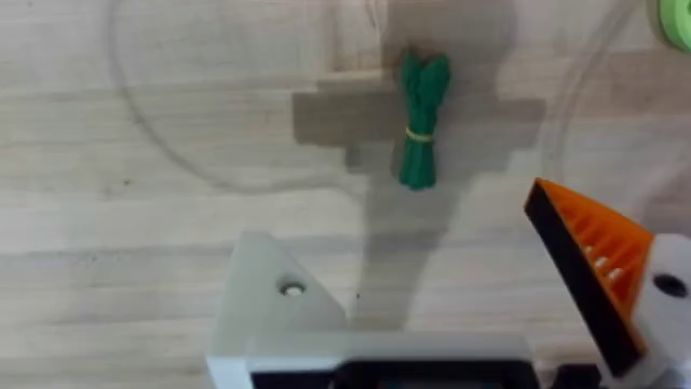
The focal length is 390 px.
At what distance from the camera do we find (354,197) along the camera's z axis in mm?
305

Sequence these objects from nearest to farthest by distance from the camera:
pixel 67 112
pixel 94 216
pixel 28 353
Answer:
pixel 67 112 → pixel 94 216 → pixel 28 353

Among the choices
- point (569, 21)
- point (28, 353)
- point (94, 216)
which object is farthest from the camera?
point (28, 353)

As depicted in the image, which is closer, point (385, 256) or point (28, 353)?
point (385, 256)

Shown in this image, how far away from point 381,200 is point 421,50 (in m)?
0.111

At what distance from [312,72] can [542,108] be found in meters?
0.161

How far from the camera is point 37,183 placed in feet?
1.008

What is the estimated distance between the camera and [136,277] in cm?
34.1

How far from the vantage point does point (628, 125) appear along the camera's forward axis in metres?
0.276

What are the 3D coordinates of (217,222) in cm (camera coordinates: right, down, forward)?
(-10.1, 1.9, 31.7)

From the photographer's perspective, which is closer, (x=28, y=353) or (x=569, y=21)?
(x=569, y=21)

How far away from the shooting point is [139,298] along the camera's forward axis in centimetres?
35.1

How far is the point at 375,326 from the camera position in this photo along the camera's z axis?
35.7 centimetres

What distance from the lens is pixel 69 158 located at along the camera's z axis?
0.981 feet

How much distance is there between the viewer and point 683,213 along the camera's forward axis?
0.987ft

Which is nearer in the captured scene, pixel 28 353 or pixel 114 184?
pixel 114 184

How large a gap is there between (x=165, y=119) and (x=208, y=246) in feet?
0.353

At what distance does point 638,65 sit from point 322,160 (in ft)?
0.727

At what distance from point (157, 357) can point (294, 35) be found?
322 millimetres

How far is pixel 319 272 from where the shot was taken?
1.096 feet

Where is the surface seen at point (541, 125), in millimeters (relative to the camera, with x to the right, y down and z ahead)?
(140, -51, 278)

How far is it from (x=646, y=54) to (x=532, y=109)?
0.247 feet

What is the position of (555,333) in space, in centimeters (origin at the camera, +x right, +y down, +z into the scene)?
(19.2, 12.2, 35.5)
